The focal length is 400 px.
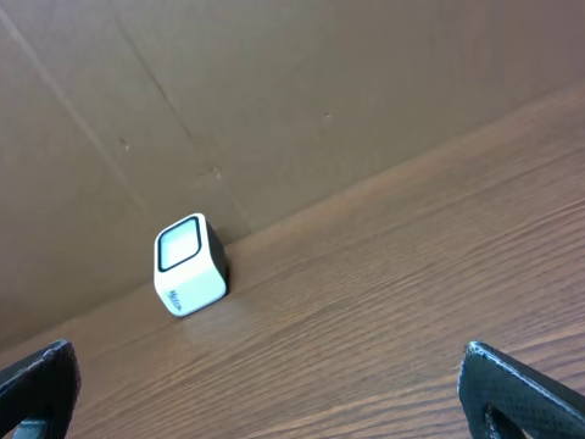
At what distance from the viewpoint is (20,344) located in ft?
2.528

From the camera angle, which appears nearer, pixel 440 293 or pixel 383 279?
pixel 440 293

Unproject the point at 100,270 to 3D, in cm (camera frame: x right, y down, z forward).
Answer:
(-35.5, 9.3, 70.7)

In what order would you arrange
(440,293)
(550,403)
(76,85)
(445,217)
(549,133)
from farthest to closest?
(76,85), (549,133), (445,217), (440,293), (550,403)

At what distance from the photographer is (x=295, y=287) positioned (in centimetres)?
47.0

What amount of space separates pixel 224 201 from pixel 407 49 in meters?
0.352

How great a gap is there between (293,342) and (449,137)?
0.395 metres

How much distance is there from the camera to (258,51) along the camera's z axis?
1.800ft

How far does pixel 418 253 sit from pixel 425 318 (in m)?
0.093

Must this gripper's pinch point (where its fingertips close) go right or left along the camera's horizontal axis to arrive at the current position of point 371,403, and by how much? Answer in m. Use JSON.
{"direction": "right", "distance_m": 0.064}

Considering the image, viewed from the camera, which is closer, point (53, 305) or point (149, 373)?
point (149, 373)

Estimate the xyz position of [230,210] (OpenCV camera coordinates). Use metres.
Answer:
(-0.103, -0.015, 0.655)

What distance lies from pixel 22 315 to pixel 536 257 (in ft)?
2.852

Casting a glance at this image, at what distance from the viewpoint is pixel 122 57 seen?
1.803ft

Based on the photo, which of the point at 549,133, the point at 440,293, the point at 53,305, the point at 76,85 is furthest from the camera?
the point at 53,305

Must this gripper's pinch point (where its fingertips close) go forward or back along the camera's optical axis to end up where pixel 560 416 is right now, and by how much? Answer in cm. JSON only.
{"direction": "back", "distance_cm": 2.8}

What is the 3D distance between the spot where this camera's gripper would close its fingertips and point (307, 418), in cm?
24.8

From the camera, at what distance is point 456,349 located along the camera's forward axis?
30.1 cm

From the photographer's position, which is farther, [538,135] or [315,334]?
[538,135]

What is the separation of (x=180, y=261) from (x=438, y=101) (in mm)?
428

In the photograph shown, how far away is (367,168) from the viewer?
623 millimetres

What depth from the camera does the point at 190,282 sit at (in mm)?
511

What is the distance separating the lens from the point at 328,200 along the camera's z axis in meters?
0.628

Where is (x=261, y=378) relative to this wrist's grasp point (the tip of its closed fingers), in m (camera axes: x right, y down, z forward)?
(-0.023, 0.115, 0.275)

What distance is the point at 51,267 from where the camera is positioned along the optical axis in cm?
70.7

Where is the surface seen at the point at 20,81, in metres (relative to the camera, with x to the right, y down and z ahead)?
(-0.408, -0.208, 0.561)

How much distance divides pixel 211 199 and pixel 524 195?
43.6 centimetres
